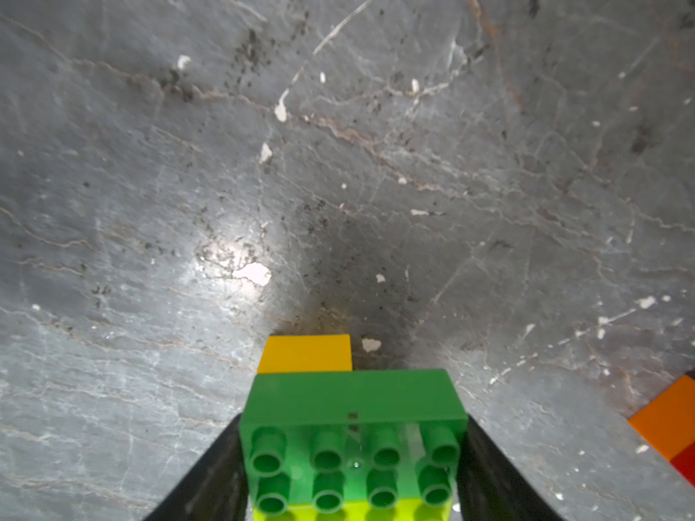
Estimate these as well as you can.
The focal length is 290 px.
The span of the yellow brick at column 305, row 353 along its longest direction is 3.1 cm.
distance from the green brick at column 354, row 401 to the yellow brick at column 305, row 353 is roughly 2.3 cm
